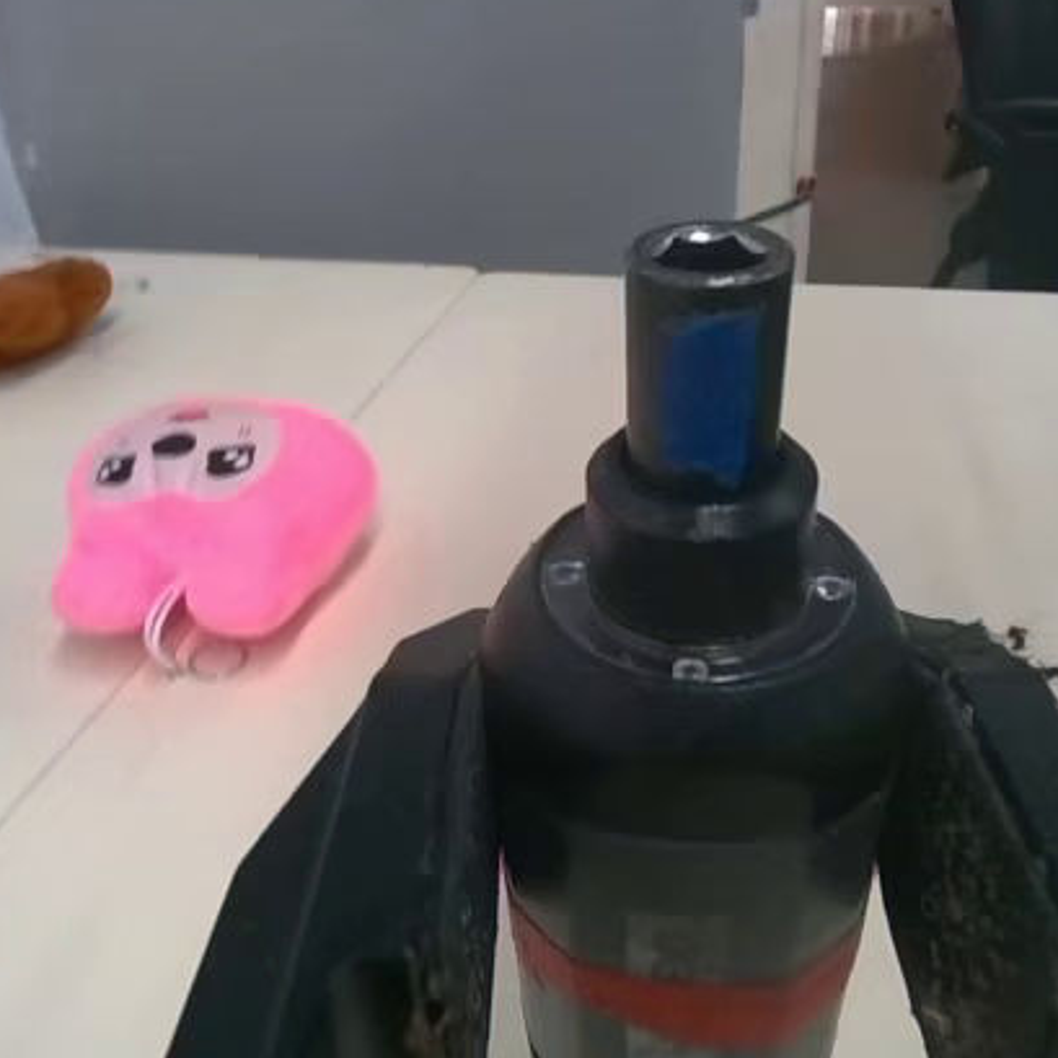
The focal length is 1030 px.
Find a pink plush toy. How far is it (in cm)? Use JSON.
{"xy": [218, 505], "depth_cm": 28.9}
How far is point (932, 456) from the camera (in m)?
0.404
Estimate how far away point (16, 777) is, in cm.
26.9
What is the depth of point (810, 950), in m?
0.082
